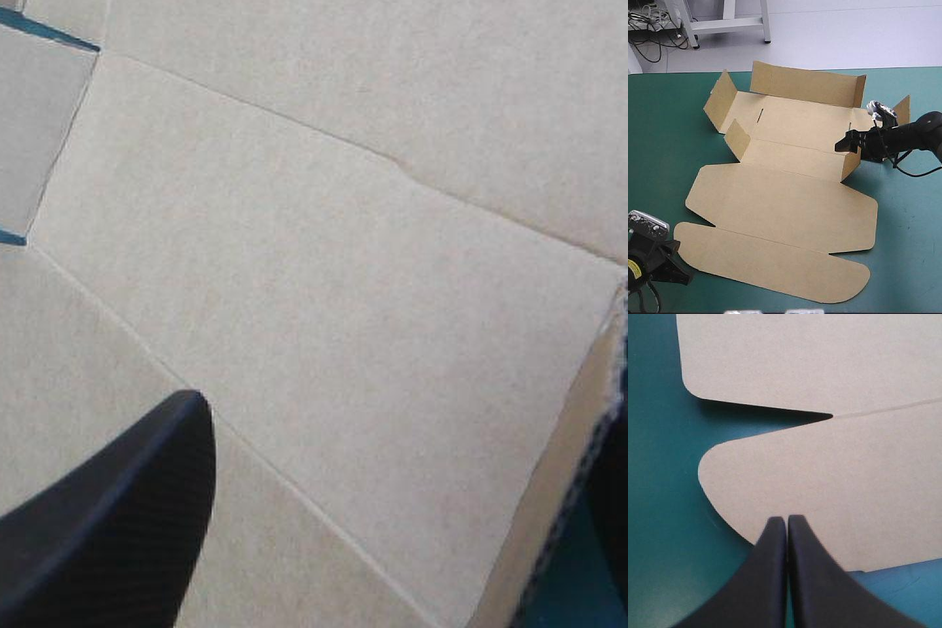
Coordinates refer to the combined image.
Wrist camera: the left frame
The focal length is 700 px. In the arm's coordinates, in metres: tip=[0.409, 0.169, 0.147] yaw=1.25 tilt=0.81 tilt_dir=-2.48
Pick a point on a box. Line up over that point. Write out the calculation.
Box: at (360, 202)
Going straight down, the gripper lands at: (579, 397)
Error right in the image: about -0.075 m
Error up in the image: about 0.054 m
Image right, in the arm's axes = (cos(yaw), sin(yaw)) = (cos(1.25), sin(1.25)) = (0.315, 0.949)
Image up, in the arm's axes = (-sin(yaw), cos(yaw)) = (-0.949, 0.315)
Move = error right * image right + error up * image up = -0.075 * (0.315, 0.949) + 0.054 * (-0.949, 0.315) = (-0.075, -0.054) m
Target = tip + move = (0.409, 0.169) + (-0.075, -0.054) = (0.334, 0.115) m
Distance to move = sqrt((-0.075)^2 + (-0.054)^2) = 0.092 m
Already lined up (within 0.02 m)? 0.092 >= 0.02, so no
